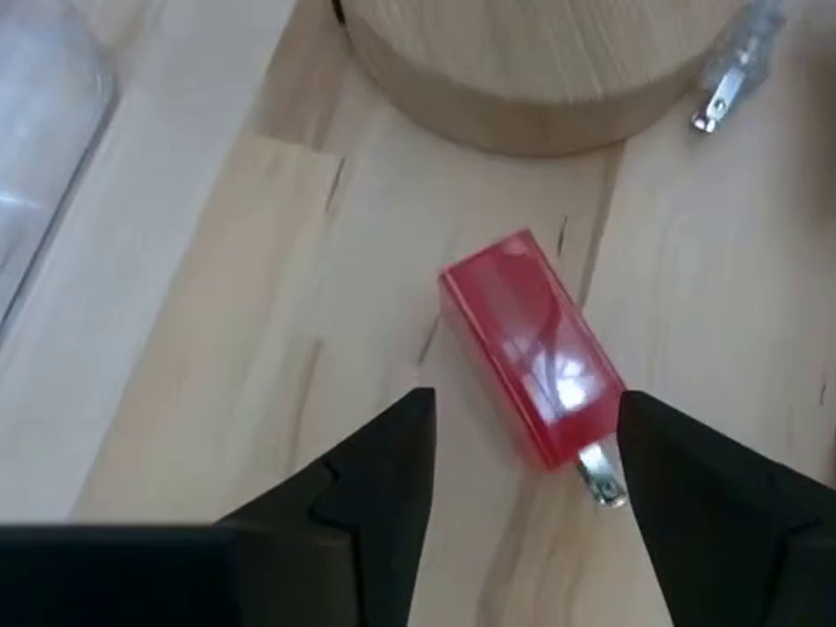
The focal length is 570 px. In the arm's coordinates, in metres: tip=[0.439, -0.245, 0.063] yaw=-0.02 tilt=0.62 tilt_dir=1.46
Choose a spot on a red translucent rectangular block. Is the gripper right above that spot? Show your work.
Red translucent rectangular block: at (512, 314)
Spot straight below the gripper: (510, 425)
Gap right in the image ≈ -0.001 m
Gap up in the image ≈ 0.027 m
Image right, in the arm's axes = (cos(yaw), sin(yaw)) = (cos(-0.02), sin(-0.02)) = (1.000, -0.020)
Image up, in the arm's axes = (-sin(yaw), cos(yaw)) = (0.020, 1.000)
Move = gap right × image right + gap up × image up = -0.001 × (1.000, -0.020) + 0.027 × (0.020, 1.000) = (0.000, 0.027) m
Goal = tip + move = (0.439, -0.245) + (0.000, 0.027) = (0.439, -0.218) m
Distance to move = √(0.000² + 0.027²) = 0.027 m
Lined up (within 0.02 m)? 0.027 ≥ 0.02, so no
